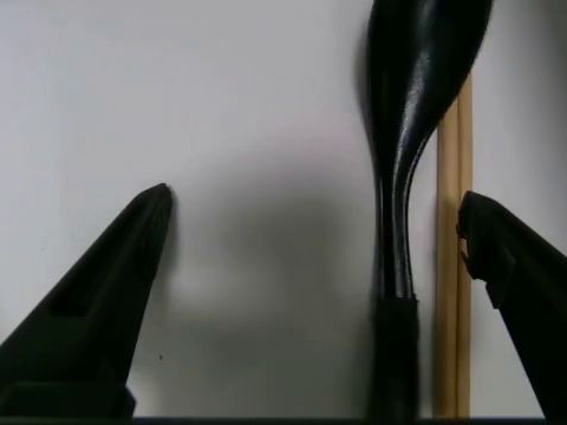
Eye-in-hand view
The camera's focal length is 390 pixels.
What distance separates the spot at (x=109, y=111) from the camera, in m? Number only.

0.130

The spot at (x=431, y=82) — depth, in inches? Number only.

4.9

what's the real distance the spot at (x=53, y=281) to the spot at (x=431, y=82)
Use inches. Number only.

5.5

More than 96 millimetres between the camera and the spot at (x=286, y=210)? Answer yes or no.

yes

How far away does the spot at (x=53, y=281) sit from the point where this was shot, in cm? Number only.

12.6

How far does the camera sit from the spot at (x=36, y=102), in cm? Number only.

12.5

